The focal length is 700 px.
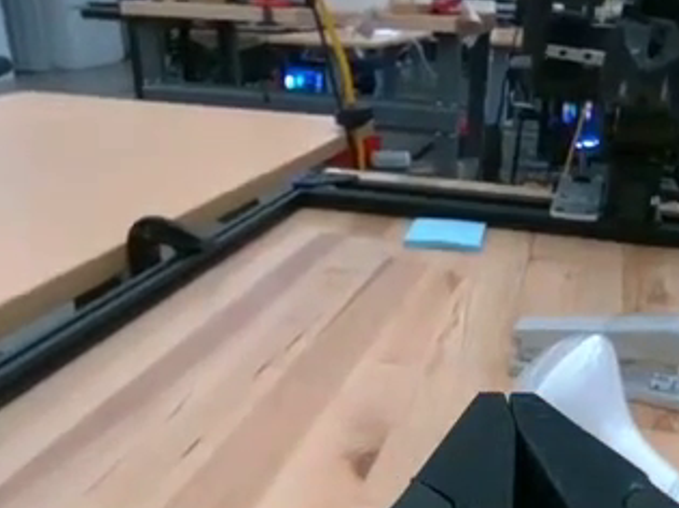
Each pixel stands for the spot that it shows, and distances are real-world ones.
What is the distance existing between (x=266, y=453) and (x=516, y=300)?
247mm

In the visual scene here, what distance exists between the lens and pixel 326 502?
0.326 m

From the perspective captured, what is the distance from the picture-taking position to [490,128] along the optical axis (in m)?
2.096

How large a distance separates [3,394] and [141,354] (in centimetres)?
7.9

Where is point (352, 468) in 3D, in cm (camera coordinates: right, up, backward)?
(0.7, -10.9, -34.9)

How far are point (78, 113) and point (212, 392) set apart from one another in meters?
0.828

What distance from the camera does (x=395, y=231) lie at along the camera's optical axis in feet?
2.200

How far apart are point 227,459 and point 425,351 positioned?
15.3 centimetres

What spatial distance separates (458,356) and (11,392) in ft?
0.888

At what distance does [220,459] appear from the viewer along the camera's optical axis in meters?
0.363

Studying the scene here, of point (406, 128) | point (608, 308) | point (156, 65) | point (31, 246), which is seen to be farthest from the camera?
point (156, 65)

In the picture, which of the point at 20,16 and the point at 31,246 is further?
the point at 20,16

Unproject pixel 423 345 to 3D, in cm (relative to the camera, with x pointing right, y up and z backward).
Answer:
(5.7, -6.2, -46.6)

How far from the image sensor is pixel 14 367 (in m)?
0.447

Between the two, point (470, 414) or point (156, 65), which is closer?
point (470, 414)

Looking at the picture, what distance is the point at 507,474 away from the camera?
0.072m

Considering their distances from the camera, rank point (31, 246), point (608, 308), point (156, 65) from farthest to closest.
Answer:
point (156, 65) → point (31, 246) → point (608, 308)

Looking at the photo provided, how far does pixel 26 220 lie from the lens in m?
0.680

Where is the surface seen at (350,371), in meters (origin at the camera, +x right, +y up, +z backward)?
(0.008, -0.074, -0.437)

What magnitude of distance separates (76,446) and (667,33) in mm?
500

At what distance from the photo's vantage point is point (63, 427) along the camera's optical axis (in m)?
0.404

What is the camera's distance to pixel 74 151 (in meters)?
0.909

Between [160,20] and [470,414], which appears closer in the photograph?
[470,414]
